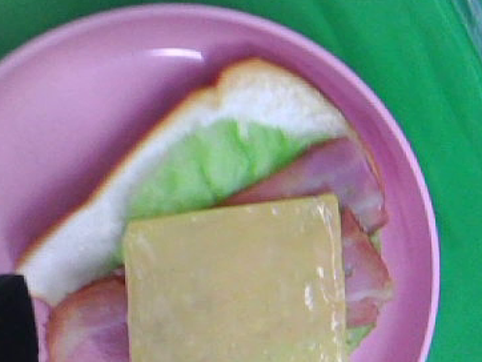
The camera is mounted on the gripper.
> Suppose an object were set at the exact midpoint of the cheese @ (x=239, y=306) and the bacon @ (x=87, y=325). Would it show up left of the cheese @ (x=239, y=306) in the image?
Yes
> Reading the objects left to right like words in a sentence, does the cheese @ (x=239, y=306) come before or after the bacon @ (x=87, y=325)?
After
